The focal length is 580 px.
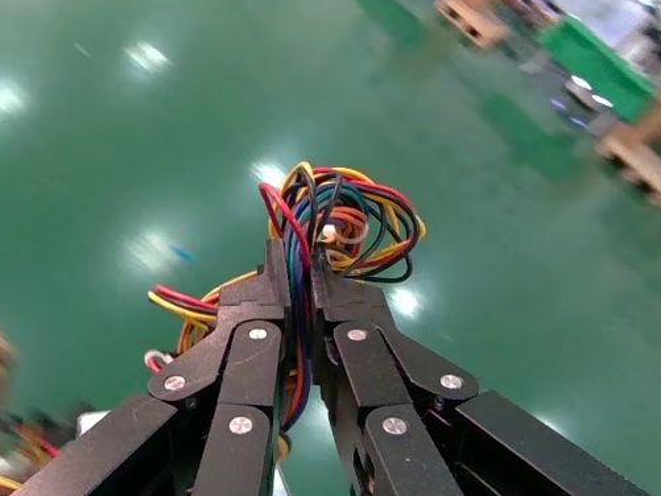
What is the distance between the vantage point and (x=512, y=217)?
3.790 meters

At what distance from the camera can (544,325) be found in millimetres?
3176

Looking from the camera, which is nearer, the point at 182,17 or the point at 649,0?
the point at 182,17

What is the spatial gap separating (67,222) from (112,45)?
104.8 cm

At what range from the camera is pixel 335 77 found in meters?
3.501

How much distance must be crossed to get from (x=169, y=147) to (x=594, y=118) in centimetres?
540.1

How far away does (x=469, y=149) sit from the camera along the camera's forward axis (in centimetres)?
402.8

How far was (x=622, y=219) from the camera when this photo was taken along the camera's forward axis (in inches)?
195.65

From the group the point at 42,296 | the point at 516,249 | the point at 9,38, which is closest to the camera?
the point at 42,296

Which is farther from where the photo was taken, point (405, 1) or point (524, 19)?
point (524, 19)

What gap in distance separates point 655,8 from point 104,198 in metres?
5.922

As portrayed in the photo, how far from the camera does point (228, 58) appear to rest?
2.892 metres

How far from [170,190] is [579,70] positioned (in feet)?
17.012

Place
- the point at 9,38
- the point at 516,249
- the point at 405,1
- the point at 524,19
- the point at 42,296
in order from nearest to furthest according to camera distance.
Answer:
the point at 42,296
the point at 9,38
the point at 516,249
the point at 405,1
the point at 524,19

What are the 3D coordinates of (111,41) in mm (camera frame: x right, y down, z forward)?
(-951, -898, 2404)

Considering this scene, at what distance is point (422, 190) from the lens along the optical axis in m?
3.283

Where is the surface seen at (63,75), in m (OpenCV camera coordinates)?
(-1.024, -0.664, 2.104)

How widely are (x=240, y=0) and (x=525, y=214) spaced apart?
224.3cm

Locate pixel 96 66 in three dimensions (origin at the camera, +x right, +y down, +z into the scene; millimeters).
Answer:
(-951, -740, 2246)

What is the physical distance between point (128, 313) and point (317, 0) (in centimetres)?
312.2

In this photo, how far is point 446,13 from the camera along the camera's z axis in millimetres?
5676

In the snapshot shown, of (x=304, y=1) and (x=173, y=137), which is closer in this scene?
(x=173, y=137)

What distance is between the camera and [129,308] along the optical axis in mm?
1684
